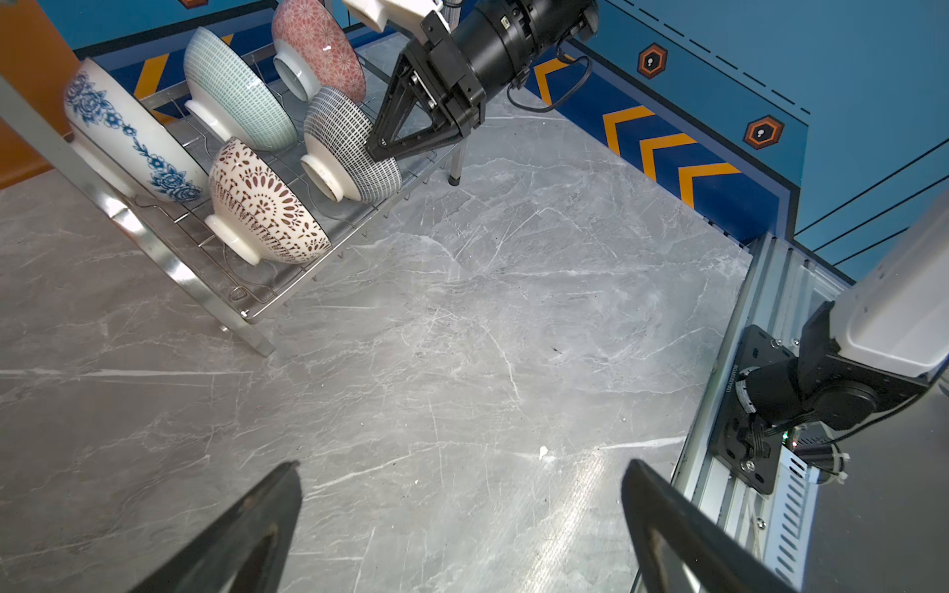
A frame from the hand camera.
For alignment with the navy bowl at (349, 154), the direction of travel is left.
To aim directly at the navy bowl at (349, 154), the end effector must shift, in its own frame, up.
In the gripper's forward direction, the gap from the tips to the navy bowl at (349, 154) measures 0.248 meters.
